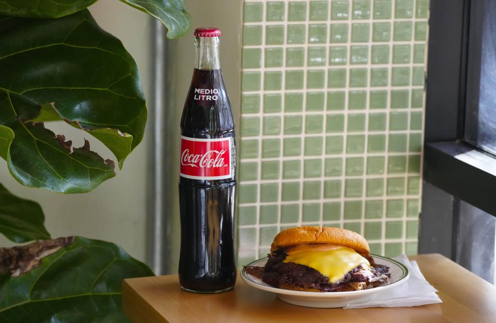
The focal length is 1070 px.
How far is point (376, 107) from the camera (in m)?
1.506
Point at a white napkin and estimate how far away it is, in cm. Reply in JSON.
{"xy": [404, 291], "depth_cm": 115.8}
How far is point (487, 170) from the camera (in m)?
1.390
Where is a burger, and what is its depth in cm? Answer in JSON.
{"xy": [320, 261], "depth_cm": 112.0}
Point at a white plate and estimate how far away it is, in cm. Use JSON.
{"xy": [329, 296], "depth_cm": 111.1}
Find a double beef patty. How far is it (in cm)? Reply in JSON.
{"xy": [315, 277], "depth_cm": 111.4}
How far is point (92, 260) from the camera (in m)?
1.337
